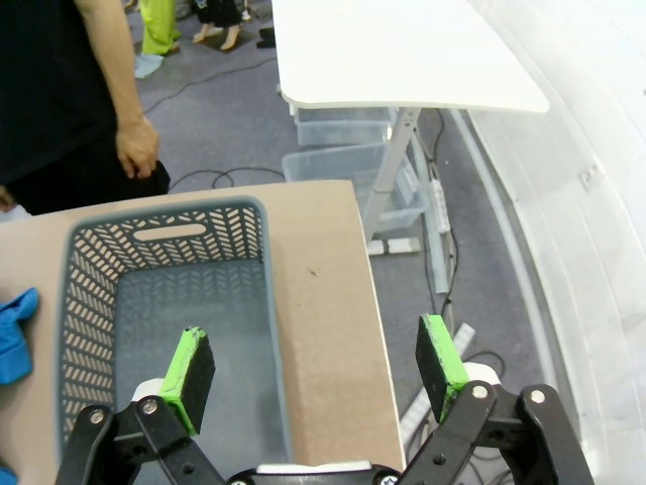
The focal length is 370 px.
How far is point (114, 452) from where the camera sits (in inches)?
3.11

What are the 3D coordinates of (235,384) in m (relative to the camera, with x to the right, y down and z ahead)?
(-0.100, 0.151, 0.395)

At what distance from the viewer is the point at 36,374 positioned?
36.6cm

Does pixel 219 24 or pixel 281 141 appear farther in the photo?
pixel 219 24

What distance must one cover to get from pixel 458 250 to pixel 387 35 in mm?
1038

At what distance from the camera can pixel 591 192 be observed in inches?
41.93

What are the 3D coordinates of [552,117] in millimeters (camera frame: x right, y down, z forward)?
(917, -535, 1201)

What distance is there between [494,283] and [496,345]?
27.1cm

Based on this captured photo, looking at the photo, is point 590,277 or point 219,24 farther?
point 219,24

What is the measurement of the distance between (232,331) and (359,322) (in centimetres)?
15.2

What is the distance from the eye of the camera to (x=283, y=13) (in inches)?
29.35

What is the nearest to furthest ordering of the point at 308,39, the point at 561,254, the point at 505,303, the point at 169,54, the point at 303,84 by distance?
the point at 303,84
the point at 308,39
the point at 561,254
the point at 505,303
the point at 169,54

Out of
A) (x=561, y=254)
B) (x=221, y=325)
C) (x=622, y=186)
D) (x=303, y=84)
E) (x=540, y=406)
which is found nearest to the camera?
(x=540, y=406)

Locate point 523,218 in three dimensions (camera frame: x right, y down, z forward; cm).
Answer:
(91.8, -15.1, 151.3)

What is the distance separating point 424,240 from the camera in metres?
1.540

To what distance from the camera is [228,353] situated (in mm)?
409

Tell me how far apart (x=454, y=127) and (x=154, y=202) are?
1782mm

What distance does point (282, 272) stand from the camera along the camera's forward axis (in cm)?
45.5

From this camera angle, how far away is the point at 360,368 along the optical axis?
410mm

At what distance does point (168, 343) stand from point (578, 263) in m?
1.403

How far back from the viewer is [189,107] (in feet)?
5.878

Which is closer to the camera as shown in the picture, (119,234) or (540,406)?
(540,406)

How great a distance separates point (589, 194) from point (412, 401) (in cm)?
101.1
